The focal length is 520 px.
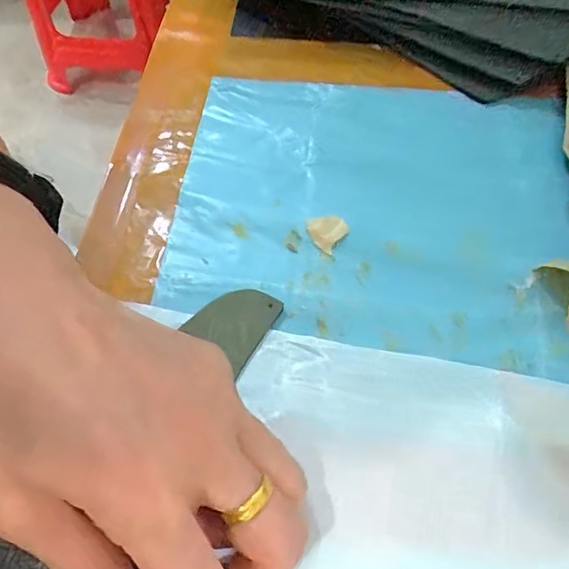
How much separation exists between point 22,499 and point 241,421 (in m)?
0.068

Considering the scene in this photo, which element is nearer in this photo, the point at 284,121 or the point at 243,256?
the point at 243,256

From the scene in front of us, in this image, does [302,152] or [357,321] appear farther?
[302,152]

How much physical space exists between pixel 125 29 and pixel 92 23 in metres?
0.210

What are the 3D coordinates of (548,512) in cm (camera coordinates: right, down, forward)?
(10.0, 8.7, 20.0)

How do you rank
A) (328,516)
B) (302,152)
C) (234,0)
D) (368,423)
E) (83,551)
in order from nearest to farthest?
(83,551) → (328,516) → (368,423) → (302,152) → (234,0)

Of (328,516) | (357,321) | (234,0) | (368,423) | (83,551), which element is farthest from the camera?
(234,0)

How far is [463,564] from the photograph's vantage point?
188mm

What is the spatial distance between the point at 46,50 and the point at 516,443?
5.501 feet

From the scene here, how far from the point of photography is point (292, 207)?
27.7 centimetres

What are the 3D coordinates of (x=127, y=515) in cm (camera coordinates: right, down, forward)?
(-4.3, 6.3, 14.2)

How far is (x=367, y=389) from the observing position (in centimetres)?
22.4

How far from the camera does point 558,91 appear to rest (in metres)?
0.311

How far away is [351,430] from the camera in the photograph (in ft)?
0.707

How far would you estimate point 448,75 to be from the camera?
31.8cm

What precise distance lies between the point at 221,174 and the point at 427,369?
153 mm

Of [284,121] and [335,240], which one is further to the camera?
[284,121]

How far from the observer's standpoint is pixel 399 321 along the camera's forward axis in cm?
24.3

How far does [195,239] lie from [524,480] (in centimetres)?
18.1

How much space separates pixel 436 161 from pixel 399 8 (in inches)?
4.01

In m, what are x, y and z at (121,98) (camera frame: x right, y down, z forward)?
(-0.429, -0.490, 1.386)

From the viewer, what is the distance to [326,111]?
30.9cm

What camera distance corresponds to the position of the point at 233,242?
26.4 centimetres
